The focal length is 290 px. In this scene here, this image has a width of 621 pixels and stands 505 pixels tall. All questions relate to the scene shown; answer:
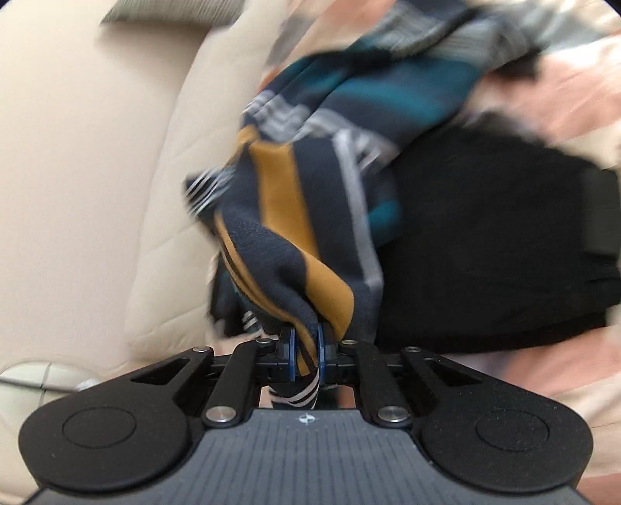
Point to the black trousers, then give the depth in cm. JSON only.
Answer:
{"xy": [484, 241], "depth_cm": 18.1}

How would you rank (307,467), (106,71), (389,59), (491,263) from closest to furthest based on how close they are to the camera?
1. (307,467)
2. (491,263)
3. (389,59)
4. (106,71)

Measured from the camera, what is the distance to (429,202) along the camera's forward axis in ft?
0.642

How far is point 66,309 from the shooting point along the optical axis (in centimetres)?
60.4

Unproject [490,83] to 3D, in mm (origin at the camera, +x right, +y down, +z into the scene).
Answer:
(192, -188, 215)

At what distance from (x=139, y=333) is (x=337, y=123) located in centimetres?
65.4

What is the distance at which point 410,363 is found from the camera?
79 millimetres

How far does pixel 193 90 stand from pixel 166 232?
35.7 centimetres

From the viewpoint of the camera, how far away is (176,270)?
604 mm

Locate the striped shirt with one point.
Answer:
[294, 217]

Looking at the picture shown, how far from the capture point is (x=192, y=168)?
596mm

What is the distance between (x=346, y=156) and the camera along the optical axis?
0.159 metres

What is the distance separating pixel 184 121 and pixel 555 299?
73.6cm

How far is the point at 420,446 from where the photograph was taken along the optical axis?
0.045 m

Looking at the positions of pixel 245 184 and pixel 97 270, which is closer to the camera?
pixel 245 184

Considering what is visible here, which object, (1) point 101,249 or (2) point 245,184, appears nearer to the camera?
(2) point 245,184

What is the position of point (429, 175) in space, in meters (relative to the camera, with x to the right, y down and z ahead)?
(0.092, -0.066, 0.199)

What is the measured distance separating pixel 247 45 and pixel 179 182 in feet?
1.340

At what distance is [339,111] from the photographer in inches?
8.81
